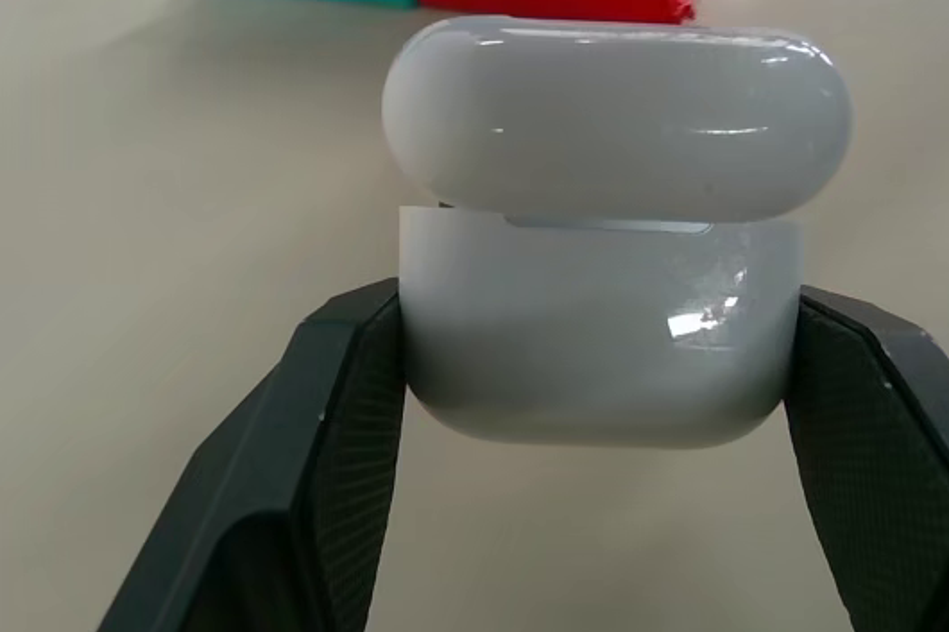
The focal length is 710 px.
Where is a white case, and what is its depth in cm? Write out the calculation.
Position in the image: (604, 256)
Endpoints: (403, 322), (793, 336)
Size in the image = √((793 − 403)² + (336 − 322)²) = 390 px
Real size ≈ 4.8 cm
Depth = focal length × real size / size in the image = 710 × 4.8 / 390 = 8.7 cm
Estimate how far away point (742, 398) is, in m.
0.083
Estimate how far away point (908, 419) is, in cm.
6.5
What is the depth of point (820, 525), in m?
0.084
